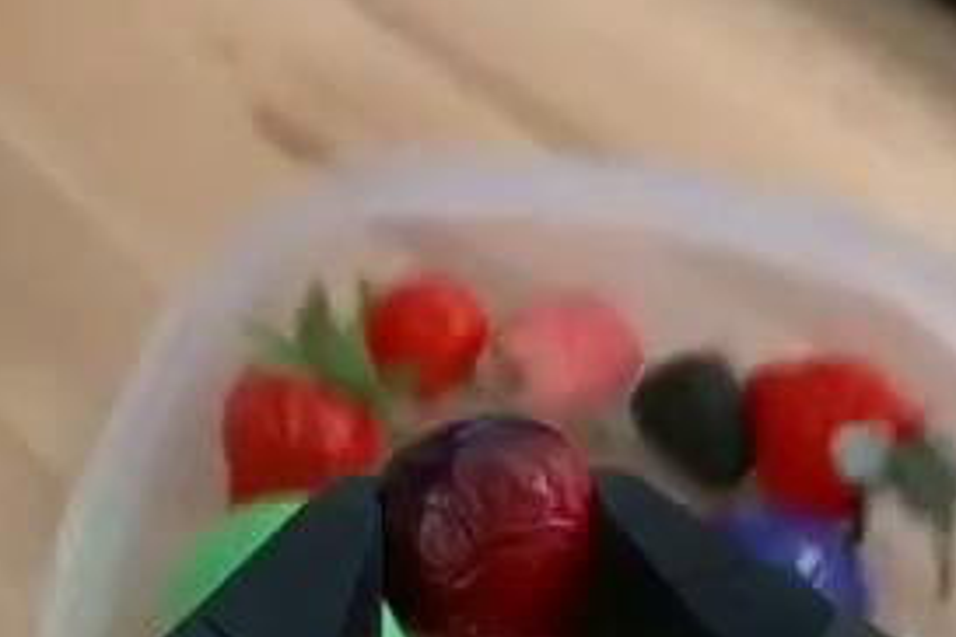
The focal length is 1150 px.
<question>Give the depth of the tiny dark round toy at pixel column 688, row 404 relative to the camera. (in cm)</question>
<answer>22.0 cm</answer>
<question>How wide is the tiny dark round toy at pixel column 688, row 404 from the gripper's point of view (cm)?</question>
<answer>2.0 cm</answer>
